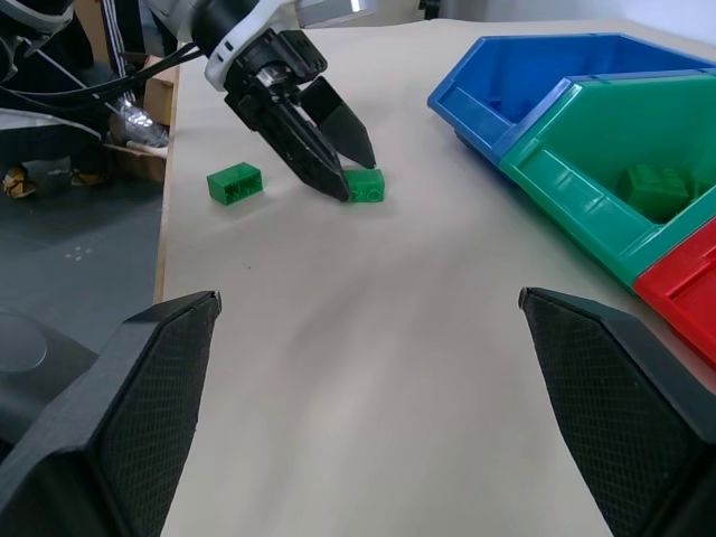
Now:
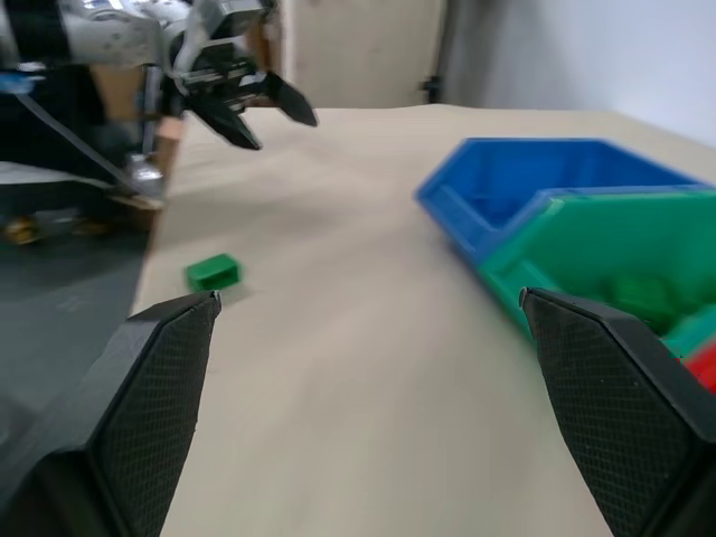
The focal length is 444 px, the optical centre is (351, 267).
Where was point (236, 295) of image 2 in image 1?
[258, 204]
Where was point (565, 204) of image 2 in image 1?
[587, 87]
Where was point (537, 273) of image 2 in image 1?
[559, 159]
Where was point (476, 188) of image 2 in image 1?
[489, 90]
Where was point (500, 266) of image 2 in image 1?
[522, 157]
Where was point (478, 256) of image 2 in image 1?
[498, 150]
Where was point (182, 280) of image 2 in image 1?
[205, 191]
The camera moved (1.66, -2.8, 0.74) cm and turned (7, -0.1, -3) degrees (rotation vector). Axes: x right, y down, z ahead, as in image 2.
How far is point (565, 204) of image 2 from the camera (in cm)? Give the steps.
Match in image 1: (587, 87)
Lens distortion: small
With the camera's turn undone = (587, 87) rotated by (-7, 0.1, 3) degrees = (586, 159)
Parallax in y = 159 - 204 = -45 px
Pixels from centre = 159 - 267 = -108 px
Depth = (focal length * move down - pixels from centre * move ahead) / parallax = (444 * (-2.8) - (-108) * 0.74) / (-45) = (-1243.2 - (-79.92)) / (-45) = -1163.28 / (-45) = 25.9 cm
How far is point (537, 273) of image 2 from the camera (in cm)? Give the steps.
Match in image 1: (559, 159)
Lens distortion: small
With the camera's turn undone = (559, 159) rotated by (-7, 0.1, 3) degrees = (560, 226)
Parallax in y = 226 - 273 = -47 px
Pixels from centre = 226 - 267 = -41 px
Depth = (focal length * move down - pixels from centre * move ahead) / parallax = (444 * (-2.8) - (-41) * 0.74) / (-47) = (-1243.2 - (-30.34)) / (-47) = -1212.86 / (-47) = 25.8 cm
